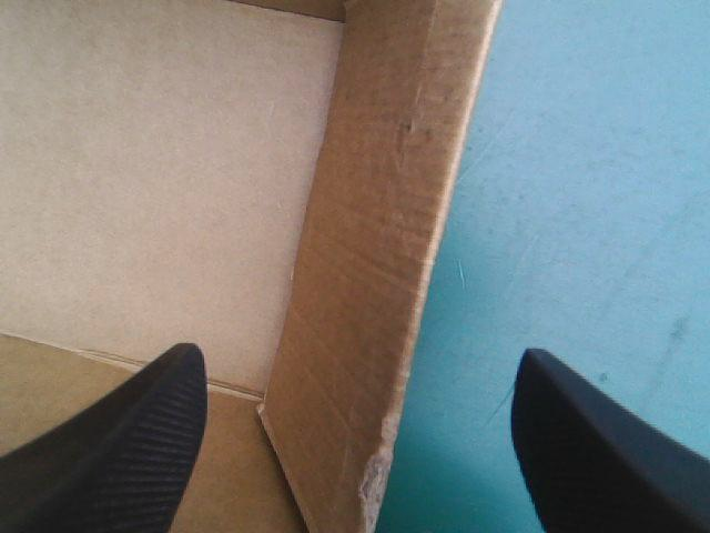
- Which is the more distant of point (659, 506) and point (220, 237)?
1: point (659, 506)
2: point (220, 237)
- 2
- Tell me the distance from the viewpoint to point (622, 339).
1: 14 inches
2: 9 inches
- 2
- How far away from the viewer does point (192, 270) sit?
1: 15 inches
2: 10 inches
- 2
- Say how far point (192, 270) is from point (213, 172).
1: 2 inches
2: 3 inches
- 1
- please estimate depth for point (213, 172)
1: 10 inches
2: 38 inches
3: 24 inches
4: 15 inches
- 1
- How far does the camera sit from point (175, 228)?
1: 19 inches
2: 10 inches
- 2
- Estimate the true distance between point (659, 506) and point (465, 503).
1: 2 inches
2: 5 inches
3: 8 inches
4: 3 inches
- 3
